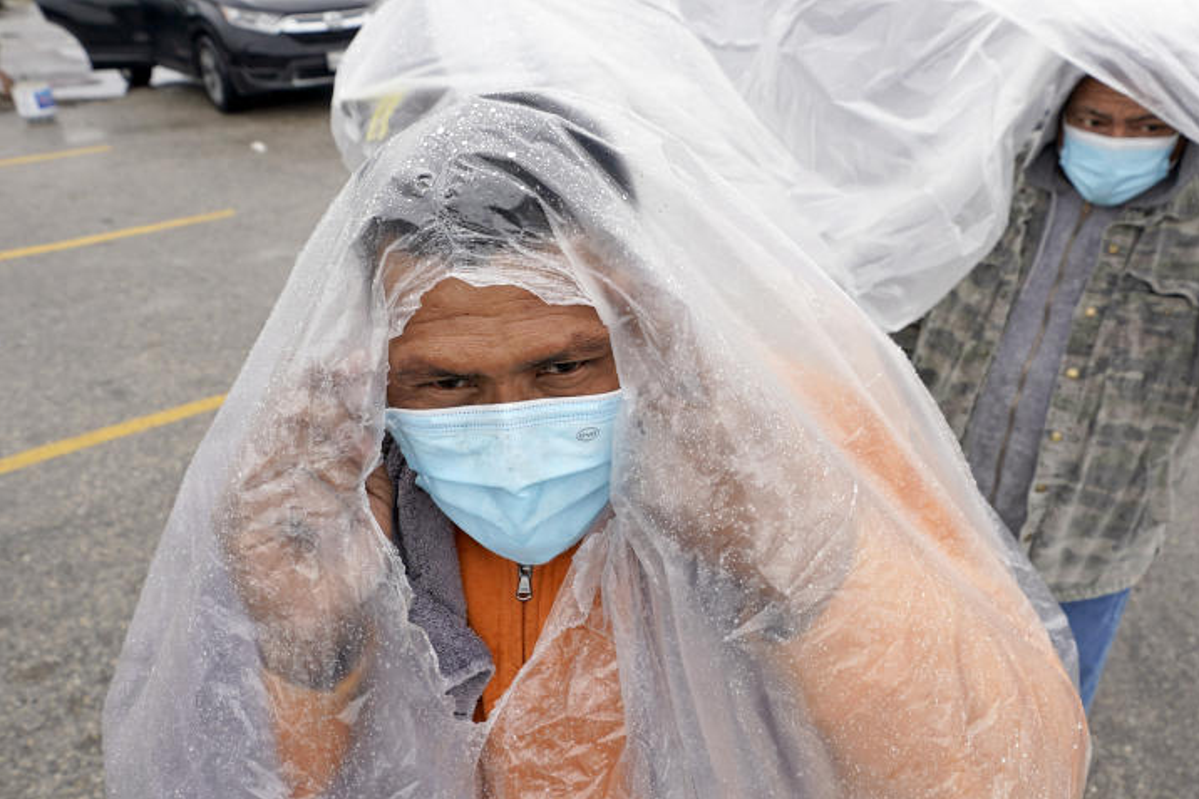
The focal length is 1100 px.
20 centimetres of clearance, enough for the blue surgical mask at (514, 469)? (Y/N)
Answer: Y
Can you tell how far the blue surgical mask at (514, 469) is from the camera? I need it in centimeters. Reply in plain English.
Answer: About 79.5 centimetres.
